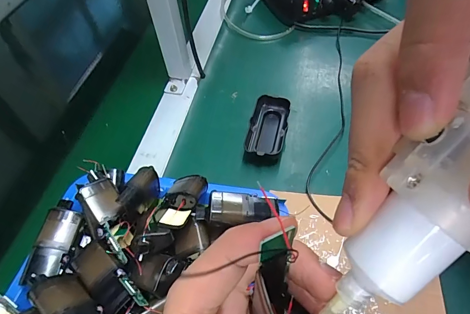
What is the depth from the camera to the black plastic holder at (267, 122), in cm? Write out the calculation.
Opposite edges: (275, 96), (260, 156)
Real size parallel to the image plane: about 8.9 cm
Size in the image = sqrt((275 - 260)^2 + (156 - 96)^2) = 62 px
Focal length: about 320 px
Distance from the camera = focal length * real size / size in the image = 320 * 8.9 / 62 = 45.9 cm
